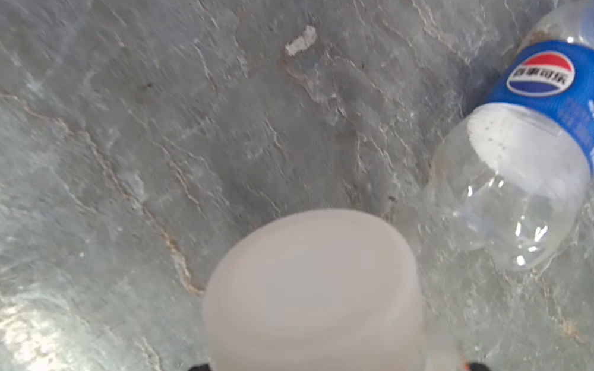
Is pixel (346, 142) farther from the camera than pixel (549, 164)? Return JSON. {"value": true}
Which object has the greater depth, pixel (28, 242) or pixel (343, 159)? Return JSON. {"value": "pixel (343, 159)"}
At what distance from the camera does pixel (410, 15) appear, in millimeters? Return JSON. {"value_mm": 178}
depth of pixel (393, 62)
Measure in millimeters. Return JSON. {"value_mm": 179}
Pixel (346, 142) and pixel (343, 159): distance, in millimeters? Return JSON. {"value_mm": 7}
